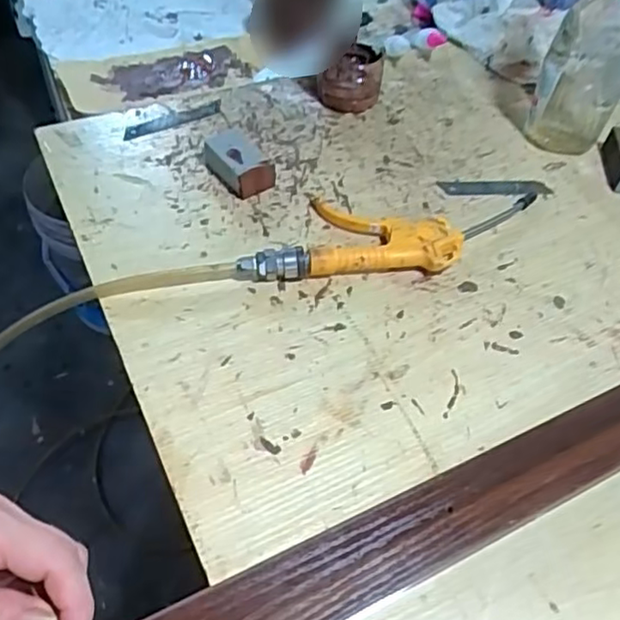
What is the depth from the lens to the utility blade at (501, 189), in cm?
57.5
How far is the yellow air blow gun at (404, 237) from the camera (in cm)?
51.3
